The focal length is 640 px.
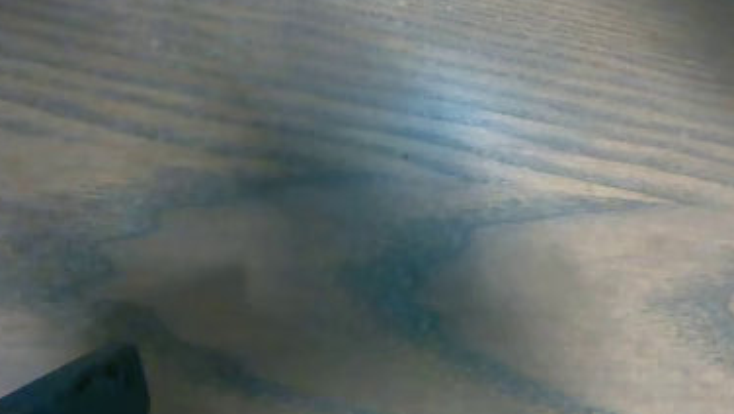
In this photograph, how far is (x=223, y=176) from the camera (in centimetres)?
18.9

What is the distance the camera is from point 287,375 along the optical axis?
0.177m

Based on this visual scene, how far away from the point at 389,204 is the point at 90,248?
8.2 centimetres

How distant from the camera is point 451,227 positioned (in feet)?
0.647

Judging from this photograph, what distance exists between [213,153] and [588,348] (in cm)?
12.8

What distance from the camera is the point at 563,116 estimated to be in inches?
8.51

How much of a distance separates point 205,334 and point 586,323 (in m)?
0.113

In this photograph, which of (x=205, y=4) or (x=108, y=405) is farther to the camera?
(x=205, y=4)

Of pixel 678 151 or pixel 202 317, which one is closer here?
pixel 202 317

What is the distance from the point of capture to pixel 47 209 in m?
0.179

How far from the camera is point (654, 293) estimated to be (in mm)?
203

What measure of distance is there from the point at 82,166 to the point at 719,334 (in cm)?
20.4

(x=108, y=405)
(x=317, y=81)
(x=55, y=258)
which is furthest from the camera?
(x=317, y=81)

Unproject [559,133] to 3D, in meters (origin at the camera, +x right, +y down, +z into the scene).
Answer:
(0.067, -0.025, 0.214)

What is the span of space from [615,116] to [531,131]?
0.117 ft

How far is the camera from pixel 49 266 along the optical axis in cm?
17.5

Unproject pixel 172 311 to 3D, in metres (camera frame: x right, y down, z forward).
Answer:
(-0.050, 0.027, 0.177)

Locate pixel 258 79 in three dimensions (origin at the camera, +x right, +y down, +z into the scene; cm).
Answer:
(-3.3, -4.0, 20.0)

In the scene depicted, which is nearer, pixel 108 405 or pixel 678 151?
pixel 108 405

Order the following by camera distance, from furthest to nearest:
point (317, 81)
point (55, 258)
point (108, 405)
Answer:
point (317, 81) > point (55, 258) > point (108, 405)

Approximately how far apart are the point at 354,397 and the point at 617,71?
14.9 centimetres

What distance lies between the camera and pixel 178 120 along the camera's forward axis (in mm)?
192

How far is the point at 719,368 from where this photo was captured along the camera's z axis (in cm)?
20.0
